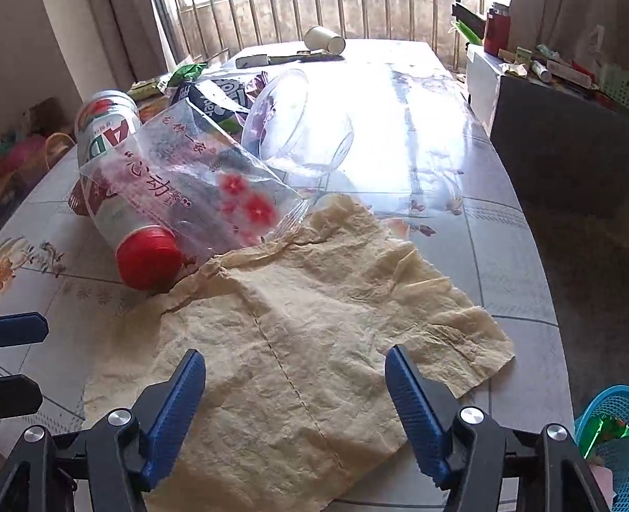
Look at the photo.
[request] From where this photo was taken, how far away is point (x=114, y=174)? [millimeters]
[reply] 182mm
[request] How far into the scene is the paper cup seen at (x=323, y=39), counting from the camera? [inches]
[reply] 25.6in
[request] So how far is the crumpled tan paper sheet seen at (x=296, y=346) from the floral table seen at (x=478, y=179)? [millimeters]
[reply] 206mm
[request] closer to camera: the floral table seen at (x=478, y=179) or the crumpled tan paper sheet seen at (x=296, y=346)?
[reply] the crumpled tan paper sheet
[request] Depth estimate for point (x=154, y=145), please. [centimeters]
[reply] 19.4cm
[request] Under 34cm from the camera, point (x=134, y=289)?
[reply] yes
